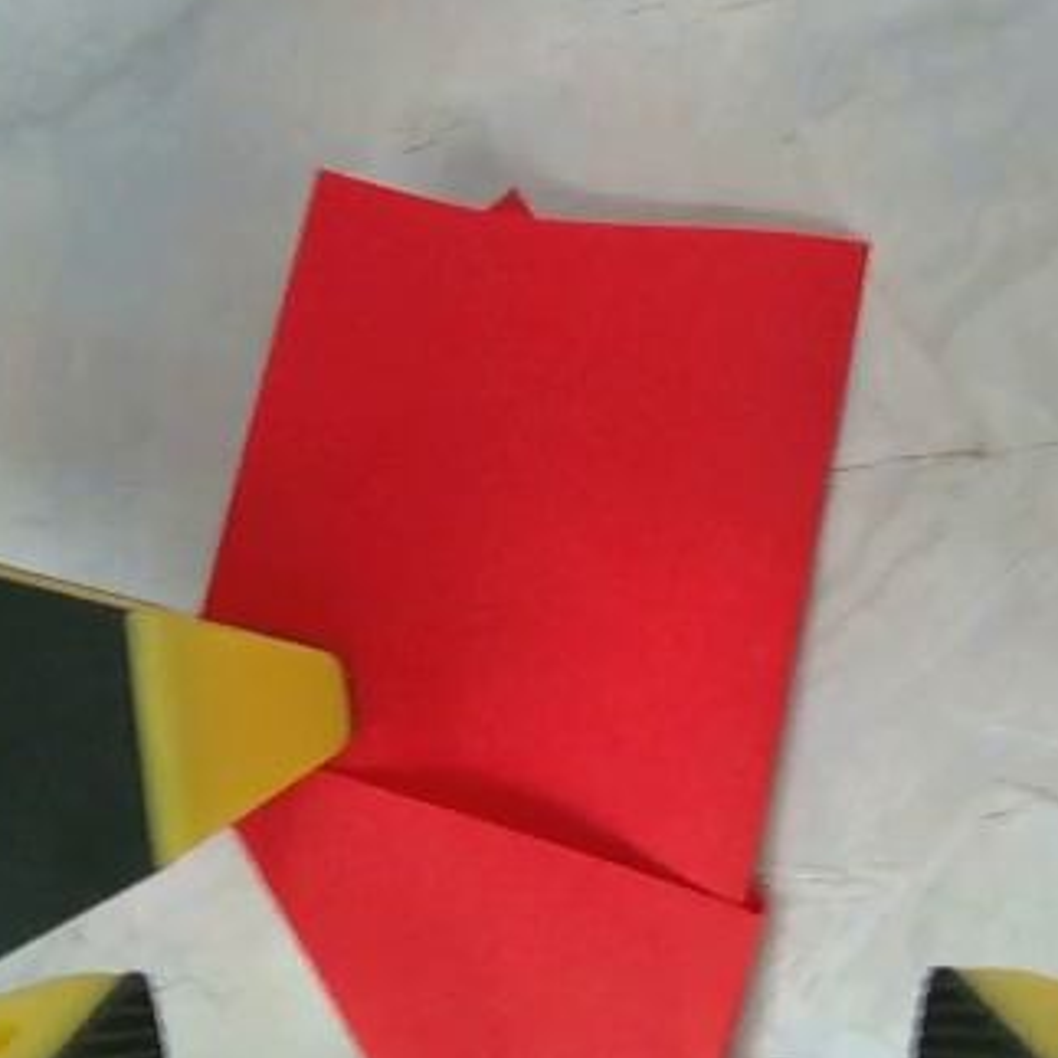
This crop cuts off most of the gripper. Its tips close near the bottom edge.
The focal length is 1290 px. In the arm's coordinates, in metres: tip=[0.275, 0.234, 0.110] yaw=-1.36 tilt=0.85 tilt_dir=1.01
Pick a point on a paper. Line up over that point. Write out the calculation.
Paper: at (529, 489)
Where the gripper would land: (1021, 868)
Offset right in the image ≈ -0.079 m
Offset up in the image ≈ 0.058 m
Image right, in the arm's axes = (cos(yaw), sin(yaw)) = (cos(-1.36), sin(-1.36)) = (0.209, -0.978)
Image up, in the arm's axes = (-sin(yaw), cos(yaw)) = (0.978, 0.209)
Move = offset right · image right + offset up · image up = -0.079 · (0.209, -0.978) + 0.058 · (0.978, 0.209) = (0.040, 0.089) m
New position = tip + move = (0.275, 0.234) + (0.040, 0.089) = (0.315, 0.323) m
Length of the move = √(0.040² + 0.089²) = 0.098 m
Lined up before moving (within 0.02 m)? 0.098 ≥ 0.02, so no
